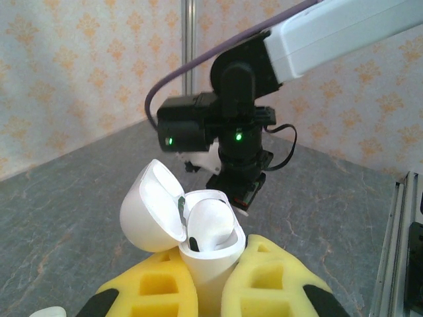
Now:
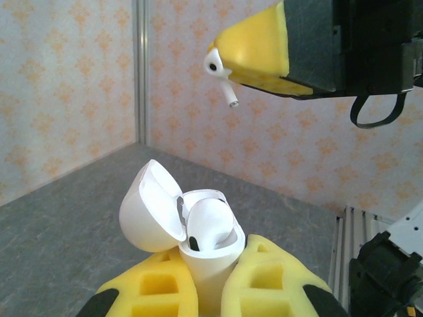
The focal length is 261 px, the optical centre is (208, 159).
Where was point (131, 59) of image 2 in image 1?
[179, 18]
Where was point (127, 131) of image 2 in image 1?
[174, 93]
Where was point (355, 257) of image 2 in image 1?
[417, 221]
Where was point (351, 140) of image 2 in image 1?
[422, 95]
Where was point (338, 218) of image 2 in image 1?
[398, 183]
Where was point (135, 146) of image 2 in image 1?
hidden
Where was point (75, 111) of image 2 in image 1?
[126, 69]
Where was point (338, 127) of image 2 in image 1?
[407, 80]
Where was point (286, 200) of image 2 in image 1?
[338, 162]
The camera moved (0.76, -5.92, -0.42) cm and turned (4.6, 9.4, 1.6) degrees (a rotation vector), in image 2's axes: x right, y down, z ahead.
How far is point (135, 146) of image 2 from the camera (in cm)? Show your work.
Same point in image 1: hidden, so can't triangulate
Estimated depth: about 92.3 cm
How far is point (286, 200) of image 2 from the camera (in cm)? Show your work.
Same point in image 1: (338, 162)
Lens distortion: small
With the camera's turn undone = (338, 162) rotated by (-4.6, -9.4, -1.6) degrees = (289, 179)
Parallax in y = 179 - 200 = -21 px
Pixels from centre = 179 - 159 = 20 px
Depth = (focal length * move down - pixels from centre * move ahead) / parallax = (261 * (-5.92) - 20 * (-0.42)) / (-21) = (-1545.12 - (-8.4)) / (-21) = -1536.72 / (-21) = 73.2 cm
